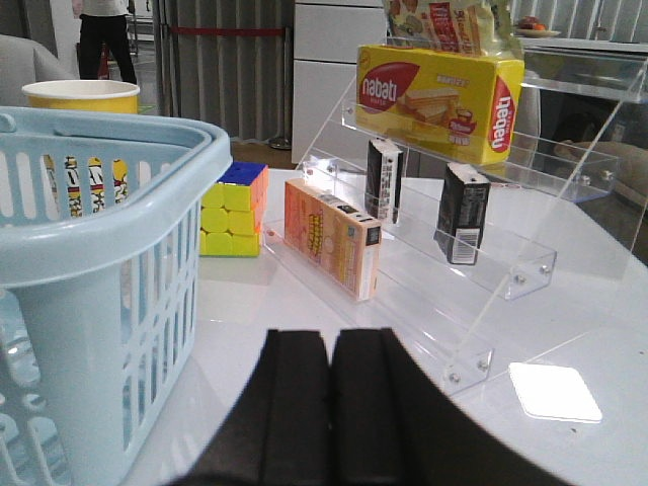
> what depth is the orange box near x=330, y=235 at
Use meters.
It's roughly 0.510 meters from the lens.
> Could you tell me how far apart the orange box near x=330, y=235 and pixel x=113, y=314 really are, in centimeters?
My estimate is 29.9 centimeters.
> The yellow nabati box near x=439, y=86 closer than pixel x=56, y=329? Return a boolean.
false
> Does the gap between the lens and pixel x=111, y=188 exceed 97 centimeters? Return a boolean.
false
